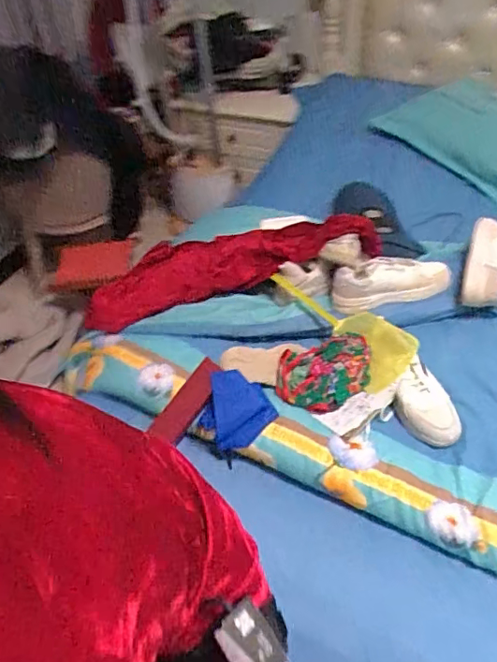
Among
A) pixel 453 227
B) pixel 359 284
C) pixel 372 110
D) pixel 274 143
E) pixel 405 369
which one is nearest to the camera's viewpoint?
pixel 405 369

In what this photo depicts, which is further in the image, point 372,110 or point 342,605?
point 372,110

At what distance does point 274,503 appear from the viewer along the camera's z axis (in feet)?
3.031

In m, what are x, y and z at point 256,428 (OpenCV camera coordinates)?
(0.015, 0.175, 0.939)

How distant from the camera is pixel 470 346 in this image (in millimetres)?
1134

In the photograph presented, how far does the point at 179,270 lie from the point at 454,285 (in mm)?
626

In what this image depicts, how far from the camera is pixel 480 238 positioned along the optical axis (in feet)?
3.953

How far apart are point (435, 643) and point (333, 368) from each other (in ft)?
1.503

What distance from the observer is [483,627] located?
0.767 metres

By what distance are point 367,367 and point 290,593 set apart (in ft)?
1.336

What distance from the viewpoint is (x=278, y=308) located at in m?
1.108

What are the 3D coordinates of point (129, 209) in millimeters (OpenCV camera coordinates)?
(-589, -603, 2582)

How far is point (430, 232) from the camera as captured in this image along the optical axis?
1.523 m

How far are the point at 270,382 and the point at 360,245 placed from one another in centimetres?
38.7

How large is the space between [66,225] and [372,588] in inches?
60.30

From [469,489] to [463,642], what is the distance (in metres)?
0.225

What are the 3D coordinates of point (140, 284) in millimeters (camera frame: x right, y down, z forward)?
(-263, -114, 1272)

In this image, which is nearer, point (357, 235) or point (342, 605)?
point (342, 605)

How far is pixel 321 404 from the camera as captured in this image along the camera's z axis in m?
0.970

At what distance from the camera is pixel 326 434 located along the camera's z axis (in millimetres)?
922

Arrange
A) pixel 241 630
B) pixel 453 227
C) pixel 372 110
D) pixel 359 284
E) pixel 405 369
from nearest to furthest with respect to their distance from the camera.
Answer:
pixel 241 630, pixel 405 369, pixel 359 284, pixel 453 227, pixel 372 110

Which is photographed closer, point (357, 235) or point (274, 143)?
point (357, 235)

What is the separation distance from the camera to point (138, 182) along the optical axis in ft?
8.367
